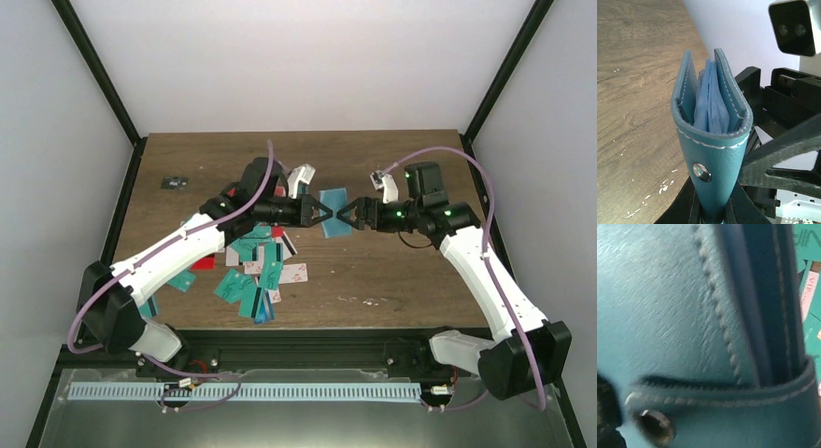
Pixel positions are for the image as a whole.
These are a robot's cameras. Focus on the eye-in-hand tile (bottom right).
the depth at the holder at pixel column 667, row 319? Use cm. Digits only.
8.5
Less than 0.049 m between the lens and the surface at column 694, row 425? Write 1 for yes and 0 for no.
0
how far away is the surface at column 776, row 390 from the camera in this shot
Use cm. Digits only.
8.3
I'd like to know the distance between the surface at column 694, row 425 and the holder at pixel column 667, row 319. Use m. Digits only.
0.026
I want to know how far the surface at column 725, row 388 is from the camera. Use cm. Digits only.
8.7
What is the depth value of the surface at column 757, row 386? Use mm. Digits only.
85
